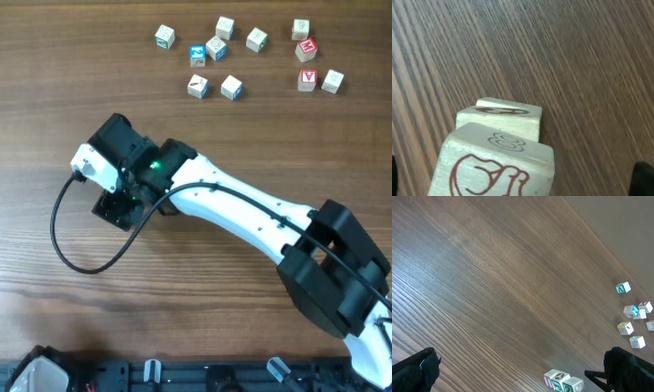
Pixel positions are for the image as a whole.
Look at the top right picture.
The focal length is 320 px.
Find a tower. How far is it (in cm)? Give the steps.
Location: (492, 178)
Edges: (438, 162), (550, 189)
Apparent span = √((550 - 438)² + (189 - 162)²) = 115 px
Actual span ≈ 3.0 cm
Distance = focal length · actual span / apparent span = 320 · 3.0 / 115 = 8.3 cm
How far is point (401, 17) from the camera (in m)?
0.182
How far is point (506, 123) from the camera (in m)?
0.111
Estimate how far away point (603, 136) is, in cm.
16.8
